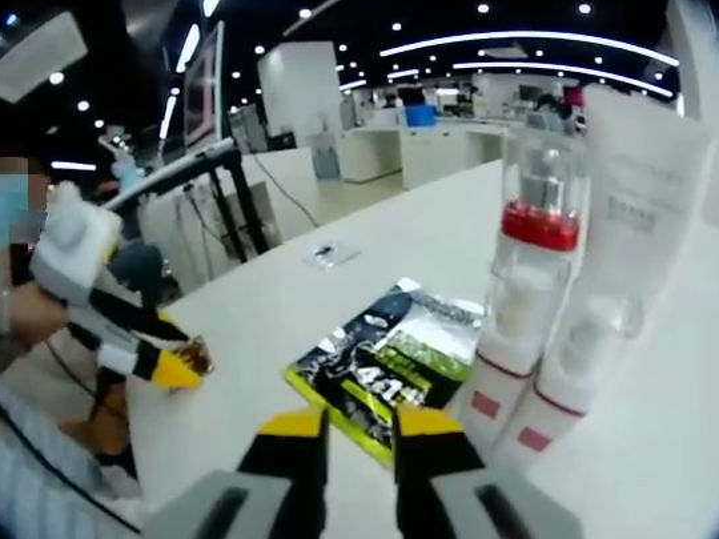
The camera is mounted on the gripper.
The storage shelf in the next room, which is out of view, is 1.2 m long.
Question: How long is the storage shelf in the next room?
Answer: The storage shelf in the next room is 1.2 m long.

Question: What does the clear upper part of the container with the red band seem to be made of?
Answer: It seems to be made of clear plastic.

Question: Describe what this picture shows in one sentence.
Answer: A gripper with yellow-tipped fingers faces a white table holding a shiny packet and some tubes and bottles, with another gripper at the left and a large office-like room behind.

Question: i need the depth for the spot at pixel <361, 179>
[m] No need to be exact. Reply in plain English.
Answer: Its depth is about 3.4 m.

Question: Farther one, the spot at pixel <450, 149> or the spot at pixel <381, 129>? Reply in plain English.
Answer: The spot at pixel <381, 129> lies farther out.

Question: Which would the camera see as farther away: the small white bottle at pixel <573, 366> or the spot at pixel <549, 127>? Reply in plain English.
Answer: The spot at pixel <549, 127>, by depth.

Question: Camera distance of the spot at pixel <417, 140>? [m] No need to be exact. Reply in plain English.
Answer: Roughly 2.5 m.

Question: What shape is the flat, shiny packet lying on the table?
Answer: Roughly rectangular

